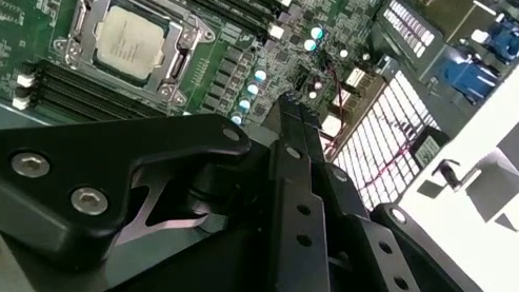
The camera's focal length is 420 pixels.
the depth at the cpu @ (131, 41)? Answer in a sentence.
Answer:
The cpu @ (131, 41) appears at a camera distance of 0.29 meters.
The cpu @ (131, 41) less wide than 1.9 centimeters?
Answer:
no
